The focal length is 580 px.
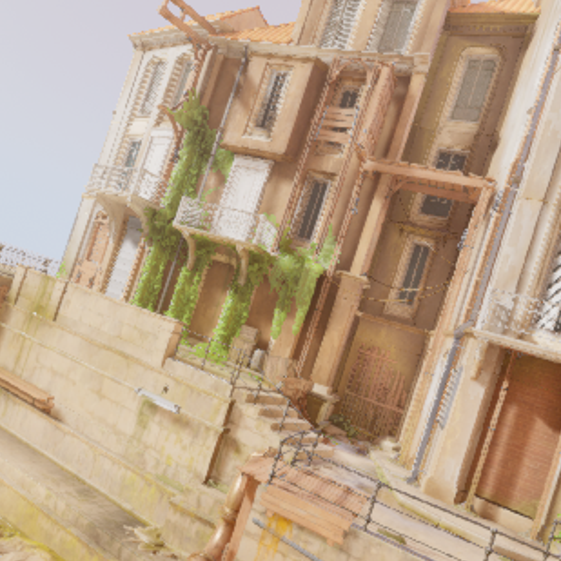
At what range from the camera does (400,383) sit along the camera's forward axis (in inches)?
880

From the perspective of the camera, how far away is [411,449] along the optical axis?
777 inches

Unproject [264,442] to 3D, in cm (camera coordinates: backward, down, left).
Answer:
(-1580, 434, 54)

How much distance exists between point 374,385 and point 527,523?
7.61m

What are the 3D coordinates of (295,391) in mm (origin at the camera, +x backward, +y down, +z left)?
(-19577, 3652, -335)

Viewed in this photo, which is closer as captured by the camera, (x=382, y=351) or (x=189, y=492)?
(x=189, y=492)

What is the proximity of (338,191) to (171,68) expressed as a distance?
1054cm

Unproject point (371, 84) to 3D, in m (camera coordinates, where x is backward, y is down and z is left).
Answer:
(-23.05, -7.46, -3.24)

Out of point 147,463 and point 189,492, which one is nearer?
point 189,492

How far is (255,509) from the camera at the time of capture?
11894 millimetres

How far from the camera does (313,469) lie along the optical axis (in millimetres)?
15160

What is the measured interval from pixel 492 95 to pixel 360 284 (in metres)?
8.82

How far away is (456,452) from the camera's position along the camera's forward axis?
53.7 ft

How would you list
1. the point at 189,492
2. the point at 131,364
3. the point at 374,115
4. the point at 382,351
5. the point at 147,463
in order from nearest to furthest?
1. the point at 189,492
2. the point at 147,463
3. the point at 131,364
4. the point at 374,115
5. the point at 382,351

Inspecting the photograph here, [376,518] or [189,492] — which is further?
[189,492]

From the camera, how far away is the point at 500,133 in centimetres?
2292

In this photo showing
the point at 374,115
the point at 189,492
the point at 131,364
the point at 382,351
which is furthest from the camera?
the point at 382,351

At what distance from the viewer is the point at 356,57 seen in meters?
23.2

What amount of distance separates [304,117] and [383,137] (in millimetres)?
3183

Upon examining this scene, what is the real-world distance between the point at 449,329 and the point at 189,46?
16.6 metres

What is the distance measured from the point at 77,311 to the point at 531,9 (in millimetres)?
19788

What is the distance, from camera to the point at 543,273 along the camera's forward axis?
55.5 feet

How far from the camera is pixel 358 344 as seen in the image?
23.2 metres
